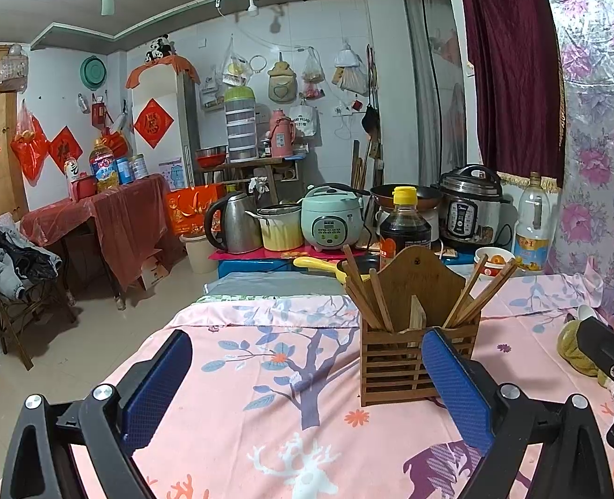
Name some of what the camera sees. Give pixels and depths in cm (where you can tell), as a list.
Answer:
- pink deer-print tablecloth (260, 400): 34.8 cm
- wooden slatted utensil holder (416, 354)

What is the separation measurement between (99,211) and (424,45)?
2.584 m

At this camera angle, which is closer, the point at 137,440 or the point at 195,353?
the point at 137,440

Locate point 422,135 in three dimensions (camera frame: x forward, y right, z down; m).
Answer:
(2.042, 0.924, -0.914)

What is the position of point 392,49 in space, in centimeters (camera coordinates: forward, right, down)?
(178.7, 66.8, -158.3)

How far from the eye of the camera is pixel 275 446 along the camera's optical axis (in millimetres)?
273

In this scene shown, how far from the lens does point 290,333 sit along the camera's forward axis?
1.695ft

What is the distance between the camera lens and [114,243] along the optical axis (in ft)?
4.640

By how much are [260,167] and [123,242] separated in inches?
45.03

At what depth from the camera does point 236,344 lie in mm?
492

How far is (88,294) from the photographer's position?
1798 millimetres

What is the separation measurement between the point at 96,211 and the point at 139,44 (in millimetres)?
2143

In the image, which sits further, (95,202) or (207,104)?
(207,104)

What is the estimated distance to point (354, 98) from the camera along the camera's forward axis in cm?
215.1

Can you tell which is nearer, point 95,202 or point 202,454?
point 202,454

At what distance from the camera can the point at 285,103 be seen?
86.75 inches

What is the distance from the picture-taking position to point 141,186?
1672mm

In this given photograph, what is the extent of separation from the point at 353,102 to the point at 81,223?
221.5 cm
